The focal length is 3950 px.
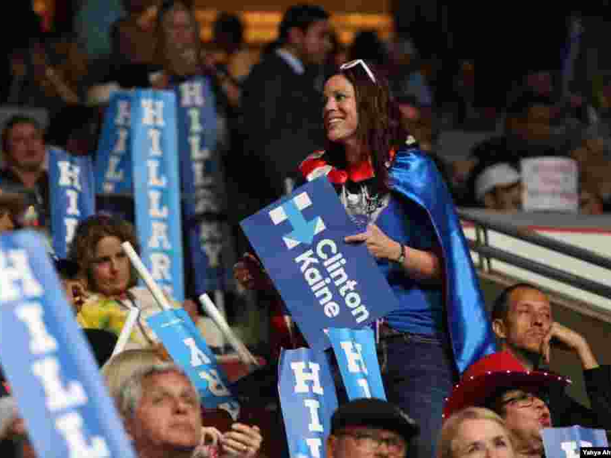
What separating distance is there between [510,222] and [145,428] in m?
10.3

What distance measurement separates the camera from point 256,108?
22312 mm

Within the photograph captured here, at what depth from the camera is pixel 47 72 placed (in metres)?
27.7

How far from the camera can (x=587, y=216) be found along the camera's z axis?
22814 millimetres

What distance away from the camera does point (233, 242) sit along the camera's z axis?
74.1 feet

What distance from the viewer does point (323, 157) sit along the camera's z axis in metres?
15.3

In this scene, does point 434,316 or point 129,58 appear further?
point 129,58

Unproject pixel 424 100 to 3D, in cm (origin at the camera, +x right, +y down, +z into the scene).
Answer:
(92, -99, 3047)

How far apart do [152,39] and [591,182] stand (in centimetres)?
305

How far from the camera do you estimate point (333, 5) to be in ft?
121

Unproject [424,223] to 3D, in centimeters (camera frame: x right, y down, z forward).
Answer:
(45, -2, 1506)

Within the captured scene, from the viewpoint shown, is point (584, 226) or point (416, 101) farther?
point (416, 101)

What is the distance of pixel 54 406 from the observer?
9742 millimetres

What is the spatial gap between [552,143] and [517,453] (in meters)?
10.3

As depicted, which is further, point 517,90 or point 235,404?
point 517,90

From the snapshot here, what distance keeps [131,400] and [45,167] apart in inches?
408

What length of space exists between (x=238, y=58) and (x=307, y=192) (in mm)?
13083

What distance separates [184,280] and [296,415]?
26.3 feet

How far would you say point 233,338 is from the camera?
16125 mm

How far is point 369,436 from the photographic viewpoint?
13258mm

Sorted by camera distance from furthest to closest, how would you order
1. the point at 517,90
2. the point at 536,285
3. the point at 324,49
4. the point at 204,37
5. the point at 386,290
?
1. the point at 204,37
2. the point at 517,90
3. the point at 324,49
4. the point at 536,285
5. the point at 386,290

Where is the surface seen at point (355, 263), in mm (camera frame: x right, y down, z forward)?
(185, 130, 14719)

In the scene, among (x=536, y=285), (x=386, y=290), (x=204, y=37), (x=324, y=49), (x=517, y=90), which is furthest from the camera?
(x=204, y=37)
